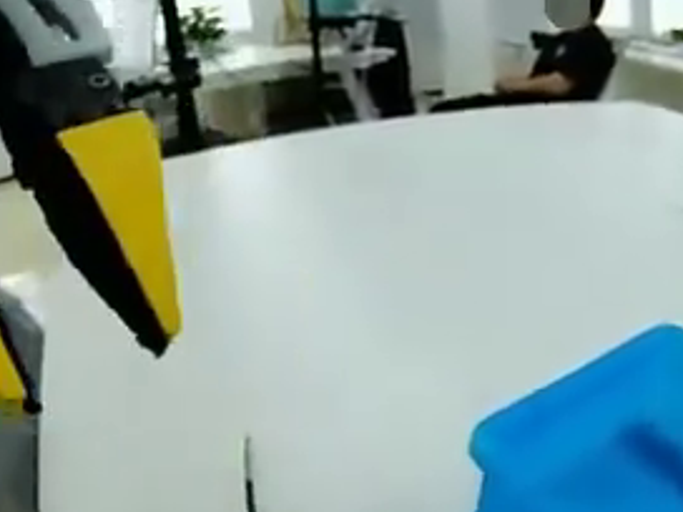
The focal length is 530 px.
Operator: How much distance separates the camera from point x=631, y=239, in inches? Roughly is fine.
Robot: Approximately 16 inches.
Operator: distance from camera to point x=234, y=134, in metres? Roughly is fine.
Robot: Approximately 2.91 metres.
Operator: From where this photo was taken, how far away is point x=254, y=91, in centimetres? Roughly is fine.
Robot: Approximately 276 centimetres.
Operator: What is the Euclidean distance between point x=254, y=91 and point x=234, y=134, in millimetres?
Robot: Approximately 292 millimetres.
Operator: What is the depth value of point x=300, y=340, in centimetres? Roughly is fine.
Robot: Approximately 30 centimetres.
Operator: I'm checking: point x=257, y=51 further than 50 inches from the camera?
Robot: Yep.
